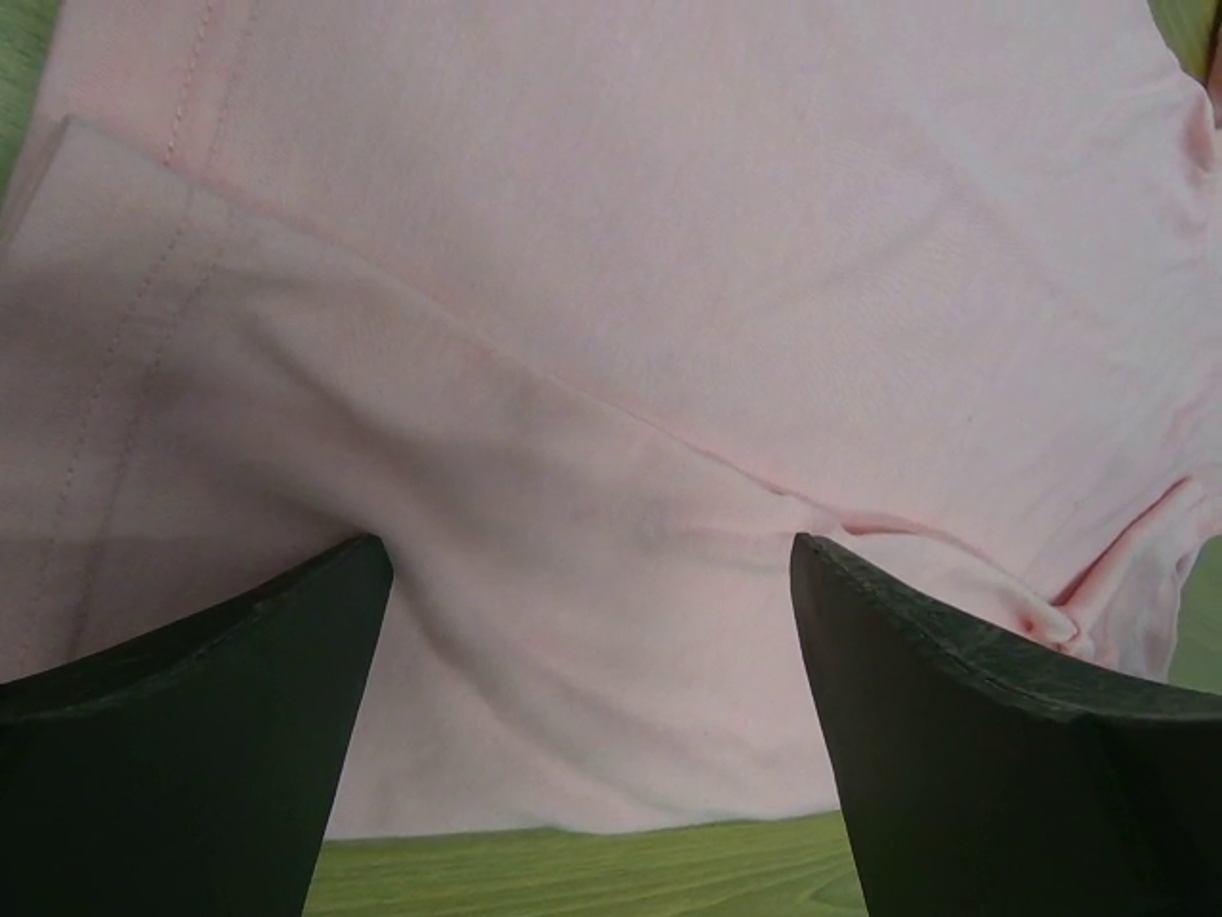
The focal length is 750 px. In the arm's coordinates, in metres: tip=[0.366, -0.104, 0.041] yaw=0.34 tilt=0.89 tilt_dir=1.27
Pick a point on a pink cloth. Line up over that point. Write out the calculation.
Pink cloth: pixel (583, 300)
Where the gripper would land: (514, 518)
Gap right in the image ≈ 0.019 m
Gap up in the image ≈ 0.050 m
Image right, in the arm's axes = (cos(yaw), sin(yaw)) = (cos(0.34), sin(0.34)) = (0.943, 0.333)
Image up, in the arm's axes = (-sin(yaw), cos(yaw)) = (-0.333, 0.943)
Move = gap right × image right + gap up × image up = 0.019 × (0.943, 0.333) + 0.050 × (-0.333, 0.943) = (0.001, 0.053) m
Target = tip + move = (0.366, -0.104) + (0.001, 0.053) = (0.367, -0.051) m
Distance to move = √(0.001² + 0.053²) = 0.053 m
Lined up before the move (within 0.02 m)? 0.053 ≥ 0.02, so no
